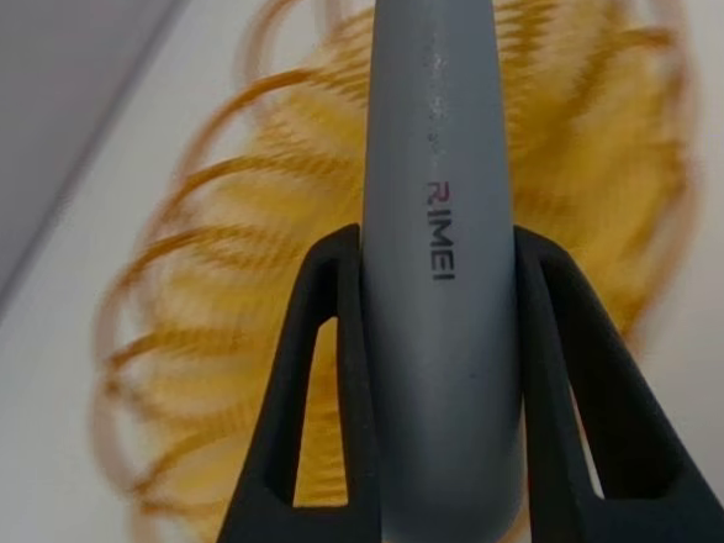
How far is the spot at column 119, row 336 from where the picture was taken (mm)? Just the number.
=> 215
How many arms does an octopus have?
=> An octopus has eight arms.
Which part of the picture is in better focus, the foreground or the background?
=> The foreground is fairly sharp, while the background is blurry.
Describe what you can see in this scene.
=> A smooth grey object marked "RIMEI" is held between two black gripper fingers. Behind it is a yellow, woven-looking item with looped edges, resting on a pale surface.
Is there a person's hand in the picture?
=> No, none is visible.
